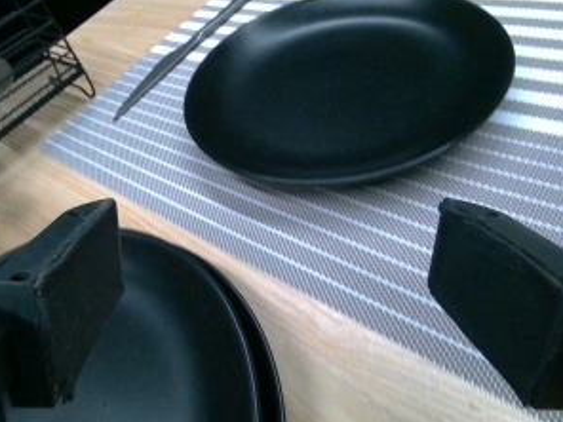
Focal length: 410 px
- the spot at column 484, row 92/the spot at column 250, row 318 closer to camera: The spot at column 250, row 318.
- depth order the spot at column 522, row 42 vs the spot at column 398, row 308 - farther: The spot at column 522, row 42.
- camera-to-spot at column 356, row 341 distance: 19.5 cm.
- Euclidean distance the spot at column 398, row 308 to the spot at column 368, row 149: 9.9 cm.
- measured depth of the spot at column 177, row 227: 26.0 cm.
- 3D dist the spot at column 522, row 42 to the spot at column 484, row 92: 8.6 cm.
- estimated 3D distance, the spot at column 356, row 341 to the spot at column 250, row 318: 5.2 cm.
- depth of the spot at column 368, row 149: 25.4 cm.
